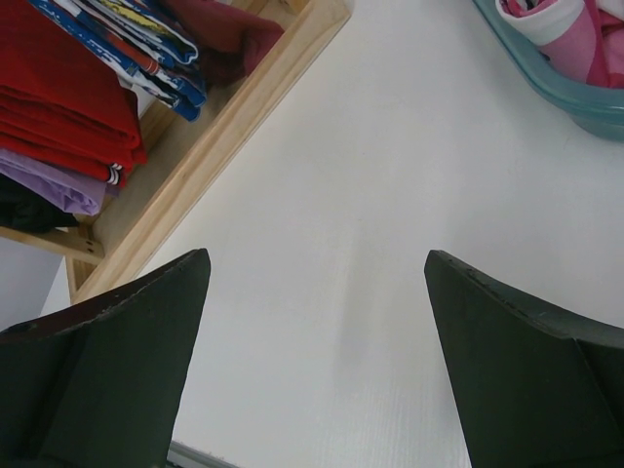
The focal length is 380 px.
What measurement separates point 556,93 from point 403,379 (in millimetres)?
227

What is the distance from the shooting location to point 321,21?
0.496 metres

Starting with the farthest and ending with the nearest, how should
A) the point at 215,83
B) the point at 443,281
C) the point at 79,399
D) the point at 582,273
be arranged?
the point at 215,83 > the point at 582,273 > the point at 443,281 > the point at 79,399

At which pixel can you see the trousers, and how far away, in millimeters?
[574,35], 238 millimeters

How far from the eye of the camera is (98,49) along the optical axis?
399 millimetres

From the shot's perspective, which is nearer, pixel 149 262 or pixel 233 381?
pixel 233 381

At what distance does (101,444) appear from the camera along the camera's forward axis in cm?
8.1

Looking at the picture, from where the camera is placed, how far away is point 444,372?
279 millimetres

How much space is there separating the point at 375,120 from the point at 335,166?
6.8 centimetres

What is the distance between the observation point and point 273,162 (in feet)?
1.659

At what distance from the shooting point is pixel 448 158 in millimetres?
353

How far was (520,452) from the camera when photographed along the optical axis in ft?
0.277

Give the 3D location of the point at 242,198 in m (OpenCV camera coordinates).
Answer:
(-0.100, -0.051, 0.512)

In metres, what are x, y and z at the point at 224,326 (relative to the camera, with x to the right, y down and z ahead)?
(-0.104, 0.101, 0.432)

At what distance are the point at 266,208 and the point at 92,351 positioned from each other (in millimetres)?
402

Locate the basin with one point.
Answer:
(546, 86)

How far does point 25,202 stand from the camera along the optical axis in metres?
0.436

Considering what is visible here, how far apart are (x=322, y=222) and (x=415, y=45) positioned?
0.238m

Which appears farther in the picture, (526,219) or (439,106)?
(439,106)
